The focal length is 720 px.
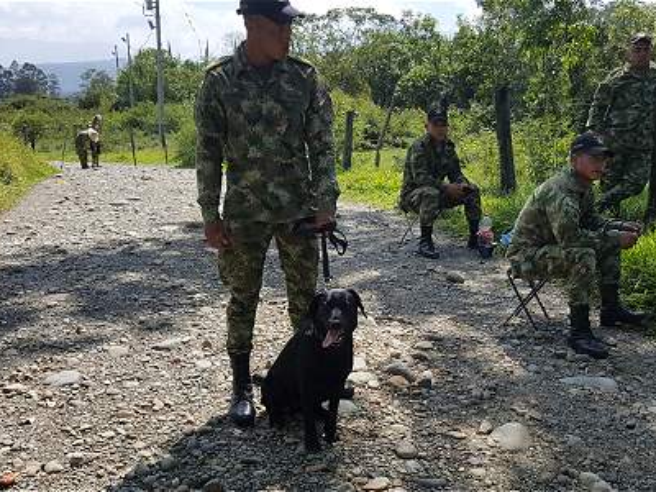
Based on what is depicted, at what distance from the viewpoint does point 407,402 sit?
4.20 meters

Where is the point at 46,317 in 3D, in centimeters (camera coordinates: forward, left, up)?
(562, 221, -56)

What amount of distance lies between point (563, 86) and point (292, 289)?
27.4 ft

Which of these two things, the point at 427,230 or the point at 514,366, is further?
the point at 427,230

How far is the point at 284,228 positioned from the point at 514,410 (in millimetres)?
1676

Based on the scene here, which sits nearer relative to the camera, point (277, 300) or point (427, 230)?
point (277, 300)

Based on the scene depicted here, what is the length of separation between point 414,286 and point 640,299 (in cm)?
194

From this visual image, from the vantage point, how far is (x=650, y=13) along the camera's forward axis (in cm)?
3678

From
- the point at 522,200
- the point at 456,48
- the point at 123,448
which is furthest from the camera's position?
the point at 456,48

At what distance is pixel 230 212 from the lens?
147 inches

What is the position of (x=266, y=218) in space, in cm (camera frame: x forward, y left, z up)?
(373, 32, 14)

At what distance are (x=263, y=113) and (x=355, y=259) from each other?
4350 mm

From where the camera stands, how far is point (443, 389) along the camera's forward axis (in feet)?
14.4

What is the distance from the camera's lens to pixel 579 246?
5.02 metres

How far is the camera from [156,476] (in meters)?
3.38

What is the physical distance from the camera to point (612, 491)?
3310 mm

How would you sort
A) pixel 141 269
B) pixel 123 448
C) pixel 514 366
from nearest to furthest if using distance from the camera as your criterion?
1. pixel 123 448
2. pixel 514 366
3. pixel 141 269

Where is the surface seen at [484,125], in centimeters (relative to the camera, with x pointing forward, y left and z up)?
(1601, -347, 268)

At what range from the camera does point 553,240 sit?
5.28m

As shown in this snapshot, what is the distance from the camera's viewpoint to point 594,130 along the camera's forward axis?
776 cm

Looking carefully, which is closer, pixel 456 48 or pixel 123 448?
pixel 123 448

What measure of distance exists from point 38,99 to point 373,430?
2739 inches

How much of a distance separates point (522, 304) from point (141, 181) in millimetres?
12542
